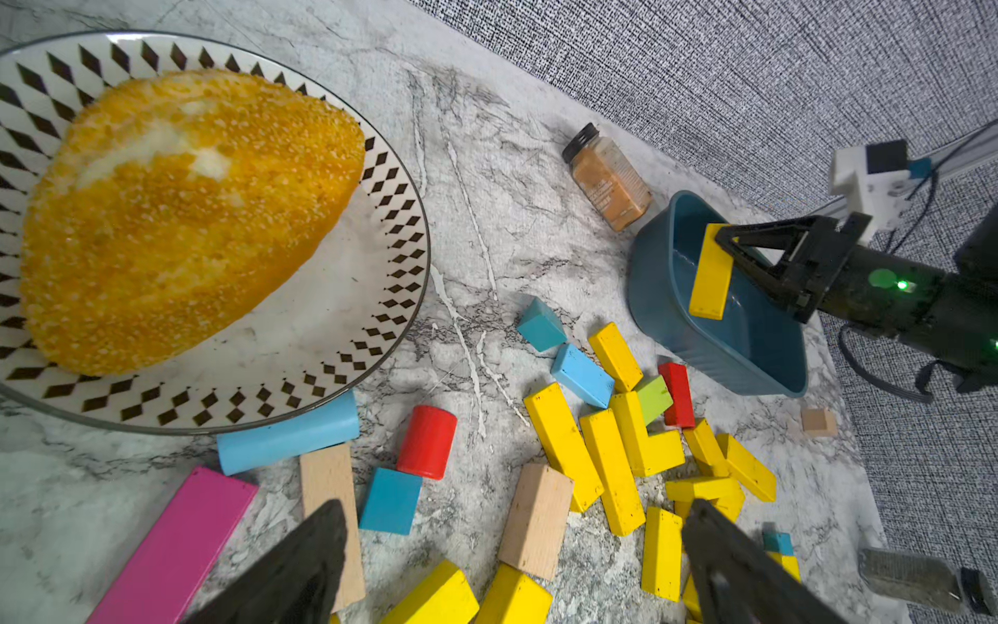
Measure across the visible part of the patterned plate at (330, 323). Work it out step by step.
True size ~ 19.8 cm
Edge pixels: (214, 42), (214, 432)
Size in pixels = 432 - 42 = 390 px
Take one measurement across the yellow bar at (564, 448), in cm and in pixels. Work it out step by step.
True size ~ 3.2 cm
Edge pixels: (547, 456), (583, 441)
Size in pixels = sqrt((583 - 547)**2 + (456 - 441)**2) = 39 px
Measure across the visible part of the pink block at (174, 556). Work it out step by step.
True size ~ 2.9 cm
Edge pixels: (146, 536), (204, 578)
Size in pixels = sqrt((204 - 146)**2 + (578 - 536)**2) = 72 px
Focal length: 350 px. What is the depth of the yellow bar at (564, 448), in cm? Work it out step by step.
Distance = focal length * true size / size in pixels = 350 * 3.2 / 39 = 28.7 cm
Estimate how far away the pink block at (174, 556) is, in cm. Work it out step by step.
Distance = focal length * true size / size in pixels = 350 * 2.9 / 72 = 14.1 cm
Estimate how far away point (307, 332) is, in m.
0.206
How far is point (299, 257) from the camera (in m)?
0.175
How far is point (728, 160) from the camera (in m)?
0.573
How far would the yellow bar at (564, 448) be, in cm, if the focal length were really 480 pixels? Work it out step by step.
Distance = focal length * true size / size in pixels = 480 * 3.2 / 39 = 39.4 cm
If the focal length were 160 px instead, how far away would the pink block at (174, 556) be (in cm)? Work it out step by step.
Distance = focal length * true size / size in pixels = 160 * 2.9 / 72 = 6.4 cm
